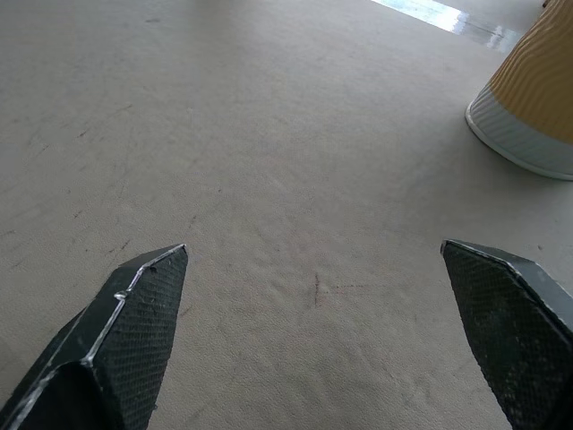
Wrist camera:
13 cm — is the point at [388, 75] closer than that to the camera? Write 1 for yes and 0 for no.
=> 0
Find the distance between the point at [372, 241] and the camera. Use centimetres. Just the number.
=> 14.8
Seen from the camera, which is farther off, the point at [421, 381] or the point at [473, 154]?
=> point at [473, 154]
How far does the camera sit from the point at [463, 295]? Use centimetres. Just the number.
=> 9.0
